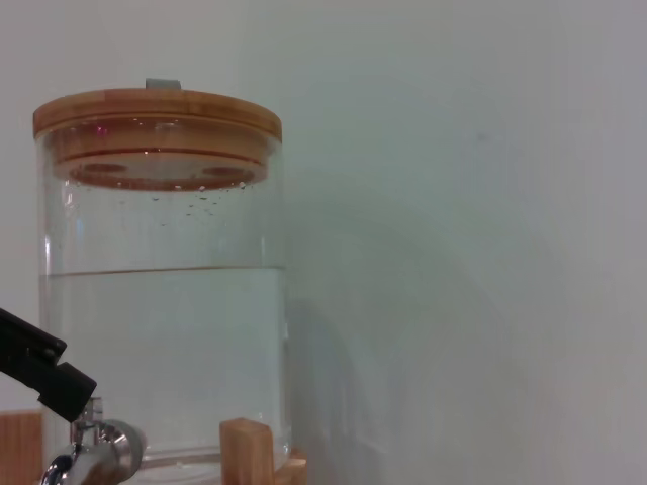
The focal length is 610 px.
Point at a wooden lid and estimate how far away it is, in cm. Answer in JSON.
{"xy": [108, 103], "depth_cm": 32.9}
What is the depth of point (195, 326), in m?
0.34
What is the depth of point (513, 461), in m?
0.41
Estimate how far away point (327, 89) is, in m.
0.49
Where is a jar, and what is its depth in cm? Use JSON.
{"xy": [160, 206], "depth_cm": 33.8}
